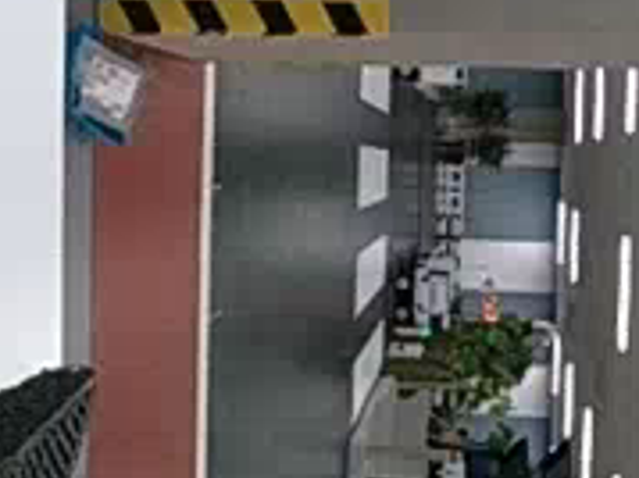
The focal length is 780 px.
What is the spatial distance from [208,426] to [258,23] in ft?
6.100

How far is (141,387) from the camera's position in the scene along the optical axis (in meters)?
2.689

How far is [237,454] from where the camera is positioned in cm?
365.9

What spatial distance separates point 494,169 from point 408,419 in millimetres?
3717

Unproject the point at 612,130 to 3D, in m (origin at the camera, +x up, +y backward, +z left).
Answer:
(1.277, -8.729, -3.452)

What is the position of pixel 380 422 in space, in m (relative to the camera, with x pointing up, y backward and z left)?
(-1.767, -7.642, -0.611)

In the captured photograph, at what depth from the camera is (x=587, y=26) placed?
1842 millimetres

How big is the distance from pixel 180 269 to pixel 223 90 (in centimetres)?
79.0

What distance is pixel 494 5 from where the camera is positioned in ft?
6.156

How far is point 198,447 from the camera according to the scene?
10.420ft

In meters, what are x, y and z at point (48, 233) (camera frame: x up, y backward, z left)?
(0.004, -0.460, 0.153)

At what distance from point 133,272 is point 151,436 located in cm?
61.6

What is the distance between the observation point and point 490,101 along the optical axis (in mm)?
10414

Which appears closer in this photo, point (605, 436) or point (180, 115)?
point (180, 115)

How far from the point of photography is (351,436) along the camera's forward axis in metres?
6.545

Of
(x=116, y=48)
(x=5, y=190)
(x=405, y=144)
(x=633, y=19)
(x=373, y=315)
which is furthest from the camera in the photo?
(x=405, y=144)

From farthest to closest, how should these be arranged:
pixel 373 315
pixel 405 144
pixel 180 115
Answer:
pixel 405 144 → pixel 373 315 → pixel 180 115

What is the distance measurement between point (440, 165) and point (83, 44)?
910.5cm

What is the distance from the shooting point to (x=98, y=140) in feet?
7.454

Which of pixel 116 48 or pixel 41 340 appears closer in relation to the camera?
pixel 41 340

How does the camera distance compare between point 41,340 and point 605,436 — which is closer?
point 41,340

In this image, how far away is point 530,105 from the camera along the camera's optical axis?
10326 millimetres

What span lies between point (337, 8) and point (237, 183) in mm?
1569
